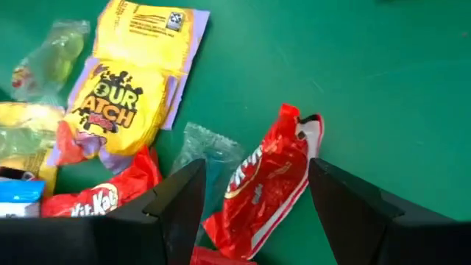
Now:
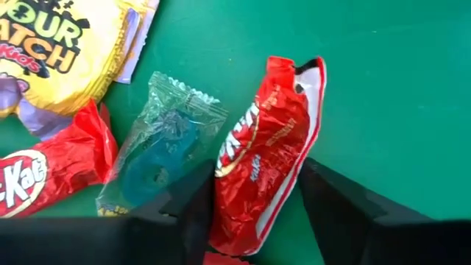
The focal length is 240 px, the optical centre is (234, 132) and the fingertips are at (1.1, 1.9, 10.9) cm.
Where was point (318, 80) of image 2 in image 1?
[317, 130]
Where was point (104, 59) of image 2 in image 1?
[153, 114]
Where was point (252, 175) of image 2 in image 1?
[254, 200]
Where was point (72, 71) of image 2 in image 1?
[132, 125]
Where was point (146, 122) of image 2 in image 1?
[182, 162]
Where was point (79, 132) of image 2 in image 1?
[137, 170]
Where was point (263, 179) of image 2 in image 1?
[263, 204]
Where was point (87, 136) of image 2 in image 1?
[143, 173]
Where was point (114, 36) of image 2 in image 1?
[159, 97]
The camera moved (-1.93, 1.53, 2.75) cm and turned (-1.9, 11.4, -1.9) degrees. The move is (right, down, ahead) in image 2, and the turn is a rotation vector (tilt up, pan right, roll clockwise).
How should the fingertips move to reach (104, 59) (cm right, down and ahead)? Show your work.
In image 1: (153, 114)
Lens distortion: small
Corrected for the turn = (153, 114) rotated by (1.9, -11.4, 1.9) degrees = (96, 100)
Parallax in y = 100 − 59 = 41 px
Pixels from centre = 100 − 132 = -32 px
Depth = (focal length × move down − pixels from centre × move ahead) ÷ parallax = (240 × 1.53 − (-32) × 2.75) ÷ 41 = (367.2 − (-88)) ÷ 41 = 455.2 ÷ 41 = 11.1 cm
Right of the camera = (x − centre x) × depth ÷ focal length = (104 − 234) × 11.1 ÷ 240 = -6.0 cm
Down from the camera = (y − centre y) × depth ÷ focal length = (59 − 132) × 11.1 ÷ 240 = -3.4 cm
Offset = (right, down, depth) − fingertips = (-6.0, -3.4, 11.1) − (1.1, 1.9, 10.9) = (-7.1, -5.3, 0.2) cm
Between the fingers? no
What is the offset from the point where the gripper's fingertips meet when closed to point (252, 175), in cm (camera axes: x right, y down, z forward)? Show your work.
In image 1: (254, 200)
Lens distortion: small
Corrected for the turn = (254, 200) rotated by (1.9, -11.4, 1.9) degrees = (204, 192)
Parallax in x = 204 − 252 = -48 px
Pixels from centre = 204 − 234 = -30 px
Depth = (focal length × move right − pixels from centre × move ahead) ÷ parallax = (240 × (-1.93) − (-30) × 2.75) ÷ (-48) = (-463.2 − (-82.5)) ÷ (-48) = -380.7 ÷ (-48) = 7.9 cm
Right of the camera = (x − centre x) × depth ÷ focal length = (252 − 234) × 7.9 ÷ 240 = 0.6 cm
Down from the camera = (y − centre y) × depth ÷ focal length = (175 − 132) × 7.9 ÷ 240 = 1.4 cm
Offset = (right, down, depth) − fingertips = (0.6, 1.4, 7.9) − (1.1, 1.9, 10.9) = (-0.5, -0.5, -3.0) cm
Between the fingers? maybe
